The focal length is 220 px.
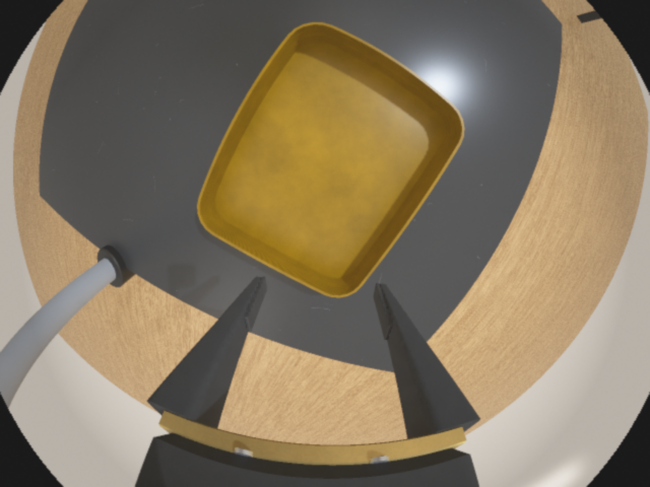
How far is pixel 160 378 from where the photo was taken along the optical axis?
166.9 centimetres

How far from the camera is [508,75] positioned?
185mm

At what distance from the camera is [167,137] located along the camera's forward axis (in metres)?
0.232

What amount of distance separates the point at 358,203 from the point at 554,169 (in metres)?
1.620

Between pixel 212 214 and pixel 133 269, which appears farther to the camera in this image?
pixel 133 269

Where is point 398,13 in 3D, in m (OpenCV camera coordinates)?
(0.097, -0.303, 0.167)

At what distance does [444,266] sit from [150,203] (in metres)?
0.466

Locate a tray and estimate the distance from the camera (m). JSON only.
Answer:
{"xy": [328, 159], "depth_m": 0.249}

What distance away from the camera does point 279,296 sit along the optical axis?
0.326 metres

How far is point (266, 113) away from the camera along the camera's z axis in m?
0.226

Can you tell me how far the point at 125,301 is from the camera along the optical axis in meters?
1.240

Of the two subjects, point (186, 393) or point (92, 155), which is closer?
point (186, 393)

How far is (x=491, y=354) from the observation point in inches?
57.20

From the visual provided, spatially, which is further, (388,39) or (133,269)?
(133,269)

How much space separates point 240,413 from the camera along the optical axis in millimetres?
1812

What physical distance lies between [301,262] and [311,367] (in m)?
1.396

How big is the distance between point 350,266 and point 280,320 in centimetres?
14.9

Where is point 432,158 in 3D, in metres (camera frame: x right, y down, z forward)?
(0.134, -0.106, 0.243)
